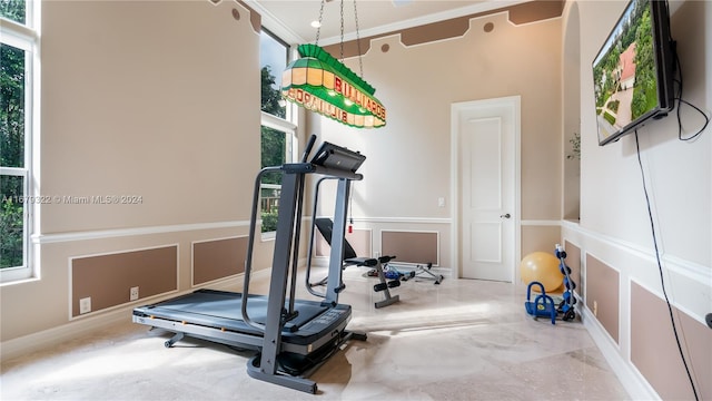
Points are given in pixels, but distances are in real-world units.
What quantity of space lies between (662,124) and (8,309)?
4399 mm

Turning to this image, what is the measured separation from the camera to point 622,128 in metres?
2.09

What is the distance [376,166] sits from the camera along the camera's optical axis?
5.82 meters

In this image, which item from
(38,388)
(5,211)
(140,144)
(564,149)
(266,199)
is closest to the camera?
(38,388)

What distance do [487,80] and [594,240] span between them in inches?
118

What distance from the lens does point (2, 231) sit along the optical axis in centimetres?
270

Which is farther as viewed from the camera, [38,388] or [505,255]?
[505,255]

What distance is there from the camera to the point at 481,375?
92.3 inches

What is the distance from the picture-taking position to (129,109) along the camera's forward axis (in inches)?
135

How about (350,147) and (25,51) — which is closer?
(25,51)

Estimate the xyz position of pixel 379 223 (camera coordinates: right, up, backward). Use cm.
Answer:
(40, -38, -580)

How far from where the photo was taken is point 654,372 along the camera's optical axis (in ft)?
6.08

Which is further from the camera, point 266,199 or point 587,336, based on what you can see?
point 266,199

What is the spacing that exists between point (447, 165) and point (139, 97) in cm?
405

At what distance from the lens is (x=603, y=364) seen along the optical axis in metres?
2.50

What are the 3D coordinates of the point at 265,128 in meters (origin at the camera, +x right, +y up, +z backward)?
(-1.45, 1.15, -5.60)

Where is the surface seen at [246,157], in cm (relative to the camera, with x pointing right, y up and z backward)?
(-156, 61, -499)

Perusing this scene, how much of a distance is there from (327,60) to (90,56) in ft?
6.90

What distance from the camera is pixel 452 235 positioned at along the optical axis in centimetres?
530

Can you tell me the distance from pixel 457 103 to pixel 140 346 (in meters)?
4.87

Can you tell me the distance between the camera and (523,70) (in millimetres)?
4902

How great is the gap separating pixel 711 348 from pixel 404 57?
5187mm

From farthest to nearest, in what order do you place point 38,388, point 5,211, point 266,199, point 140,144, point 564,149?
1. point 266,199
2. point 564,149
3. point 140,144
4. point 5,211
5. point 38,388
